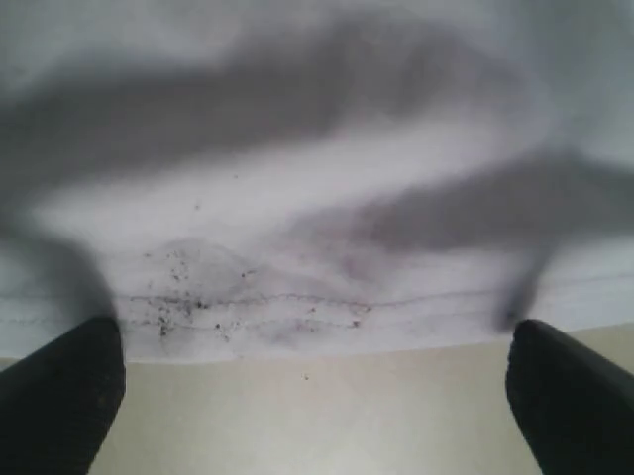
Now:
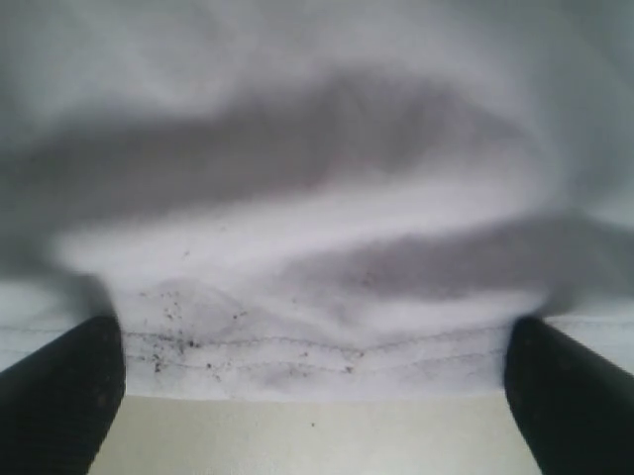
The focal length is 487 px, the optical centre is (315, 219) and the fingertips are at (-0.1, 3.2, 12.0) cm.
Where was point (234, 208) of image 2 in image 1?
[239, 161]
